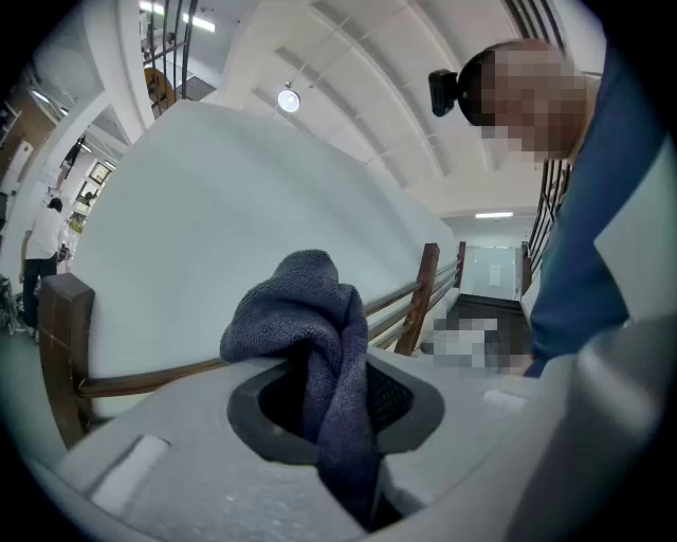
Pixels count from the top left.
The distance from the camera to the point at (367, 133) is 3.46 metres.
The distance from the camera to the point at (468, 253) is 4.28 metres.
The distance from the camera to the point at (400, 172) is 4.40 metres.
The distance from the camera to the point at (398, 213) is 1.26 metres.
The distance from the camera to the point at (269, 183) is 0.59 metres.
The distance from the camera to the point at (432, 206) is 4.19 metres.
